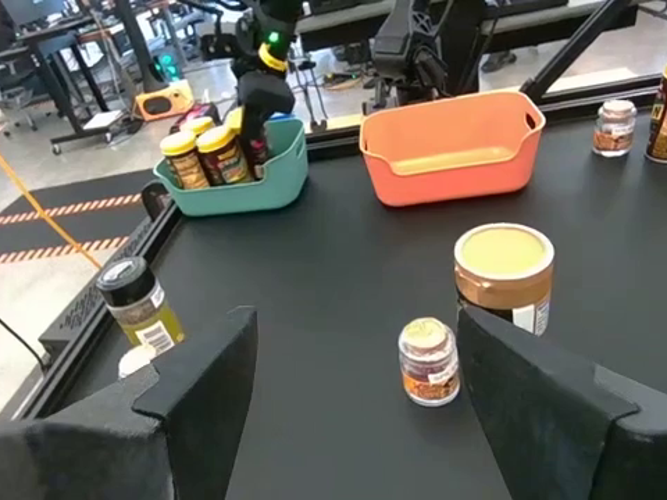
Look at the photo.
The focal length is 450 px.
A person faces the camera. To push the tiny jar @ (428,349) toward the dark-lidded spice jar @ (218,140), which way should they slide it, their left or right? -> Right.
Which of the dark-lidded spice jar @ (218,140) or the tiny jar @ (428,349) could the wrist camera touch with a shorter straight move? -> The tiny jar.
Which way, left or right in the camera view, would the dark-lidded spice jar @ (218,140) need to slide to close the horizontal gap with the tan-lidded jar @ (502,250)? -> Right.
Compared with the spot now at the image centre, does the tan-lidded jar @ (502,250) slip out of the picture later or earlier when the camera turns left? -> Earlier.
